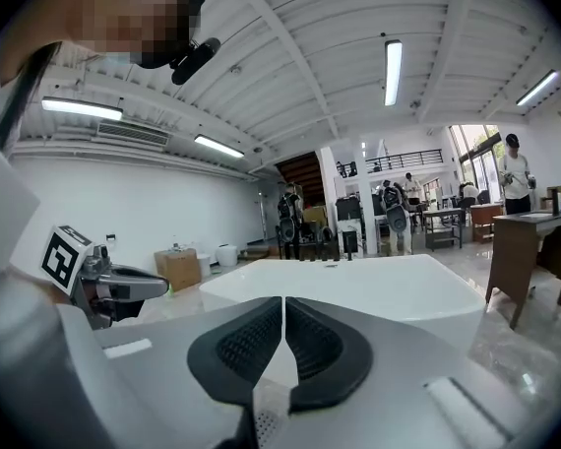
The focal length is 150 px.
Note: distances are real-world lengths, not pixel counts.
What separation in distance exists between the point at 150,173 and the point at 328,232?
158.52 inches

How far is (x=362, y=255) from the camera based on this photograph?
2.400 metres

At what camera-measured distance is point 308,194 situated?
4.381m

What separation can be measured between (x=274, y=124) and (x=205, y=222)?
2.648 meters

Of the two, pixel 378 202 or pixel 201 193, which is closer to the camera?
pixel 378 202

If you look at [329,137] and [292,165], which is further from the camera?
[292,165]

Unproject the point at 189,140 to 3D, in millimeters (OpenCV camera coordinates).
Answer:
(-1643, -1492, 2212)

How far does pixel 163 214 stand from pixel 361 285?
3.399 m

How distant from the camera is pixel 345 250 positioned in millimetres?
2571

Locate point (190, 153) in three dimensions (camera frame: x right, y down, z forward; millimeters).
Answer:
(-2040, -1590, 2866)

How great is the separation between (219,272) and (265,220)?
2530 millimetres

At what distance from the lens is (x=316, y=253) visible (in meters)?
3.088

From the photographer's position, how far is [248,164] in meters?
3.858

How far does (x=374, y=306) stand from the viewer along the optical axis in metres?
0.461

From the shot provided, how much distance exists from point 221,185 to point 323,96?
3.218 m

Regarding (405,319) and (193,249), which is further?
(193,249)

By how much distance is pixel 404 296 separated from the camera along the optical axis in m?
0.457

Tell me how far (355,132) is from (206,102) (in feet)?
9.235

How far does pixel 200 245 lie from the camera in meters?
3.216

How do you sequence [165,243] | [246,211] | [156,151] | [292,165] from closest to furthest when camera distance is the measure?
[156,151]
[165,243]
[292,165]
[246,211]

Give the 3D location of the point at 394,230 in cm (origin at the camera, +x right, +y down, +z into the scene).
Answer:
(179.2, 11.2, 199.2)

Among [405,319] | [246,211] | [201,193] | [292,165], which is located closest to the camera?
[405,319]

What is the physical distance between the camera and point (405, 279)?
585 millimetres
